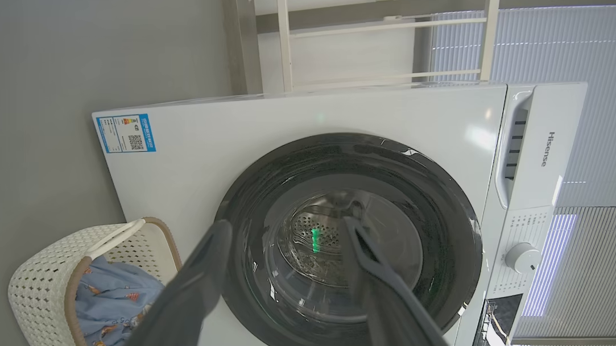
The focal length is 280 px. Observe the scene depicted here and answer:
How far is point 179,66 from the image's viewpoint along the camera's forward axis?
73.9cm

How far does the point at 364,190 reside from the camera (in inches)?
18.16

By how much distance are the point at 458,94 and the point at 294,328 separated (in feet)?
1.60

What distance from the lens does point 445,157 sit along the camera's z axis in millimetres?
419

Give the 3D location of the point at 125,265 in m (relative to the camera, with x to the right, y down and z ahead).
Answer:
(-0.308, 0.157, 0.453)

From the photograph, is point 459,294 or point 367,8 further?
point 367,8

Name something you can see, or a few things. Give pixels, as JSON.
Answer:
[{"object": "white rack", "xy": [384, 32]}]

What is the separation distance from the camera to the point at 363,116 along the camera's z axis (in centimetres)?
41.4

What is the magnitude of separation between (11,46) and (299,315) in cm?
63.0

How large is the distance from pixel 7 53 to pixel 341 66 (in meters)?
0.88

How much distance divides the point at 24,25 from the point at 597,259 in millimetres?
2033

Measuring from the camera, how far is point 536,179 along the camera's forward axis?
0.43 m

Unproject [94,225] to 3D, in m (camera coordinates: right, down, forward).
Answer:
(-0.382, 0.095, 0.477)

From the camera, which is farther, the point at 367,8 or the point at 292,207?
the point at 367,8

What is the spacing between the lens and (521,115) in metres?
0.39

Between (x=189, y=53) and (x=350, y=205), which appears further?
(x=189, y=53)

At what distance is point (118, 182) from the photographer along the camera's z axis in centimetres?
49.9

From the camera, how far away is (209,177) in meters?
0.47
